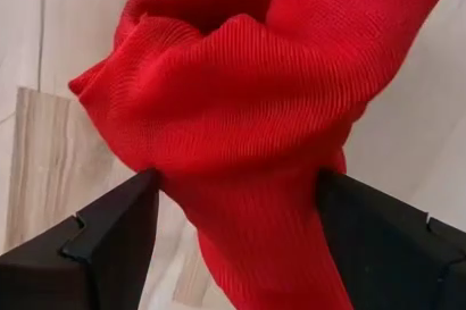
In the end effector's own frame, reaching the red cloth located at (x=252, y=90) takes a move of 2 mm to the right, 33 mm up and 8 mm back.
